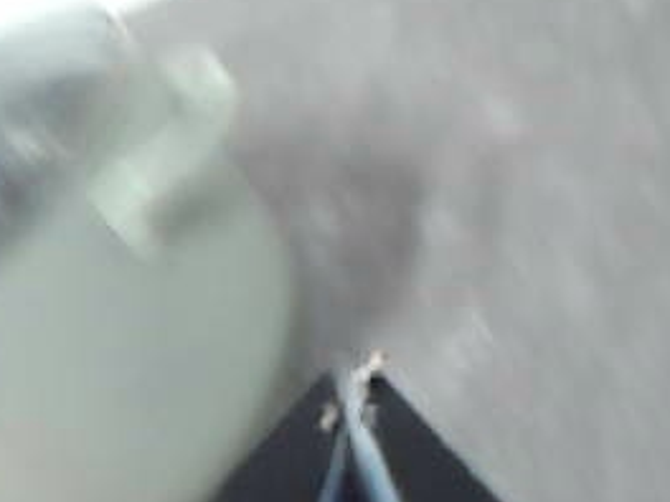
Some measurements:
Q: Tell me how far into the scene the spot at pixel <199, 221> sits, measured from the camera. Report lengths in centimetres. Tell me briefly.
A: Seen from the camera, the spot at pixel <199, 221> lies at a depth of 38.5cm.
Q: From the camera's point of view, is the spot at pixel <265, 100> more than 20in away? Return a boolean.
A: True
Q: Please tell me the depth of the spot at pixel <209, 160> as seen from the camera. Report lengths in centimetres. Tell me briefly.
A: The spot at pixel <209, 160> is at a depth of 35.1cm.
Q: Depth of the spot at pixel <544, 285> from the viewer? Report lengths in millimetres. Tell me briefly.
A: The spot at pixel <544, 285> has a depth from the camera of 416mm.
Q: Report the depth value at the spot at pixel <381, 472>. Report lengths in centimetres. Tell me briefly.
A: The distance between the lens and the spot at pixel <381, 472> is 10.4cm.
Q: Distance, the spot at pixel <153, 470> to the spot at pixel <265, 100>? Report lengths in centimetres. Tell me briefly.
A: The spot at pixel <153, 470> and the spot at pixel <265, 100> are 33.5cm apart.
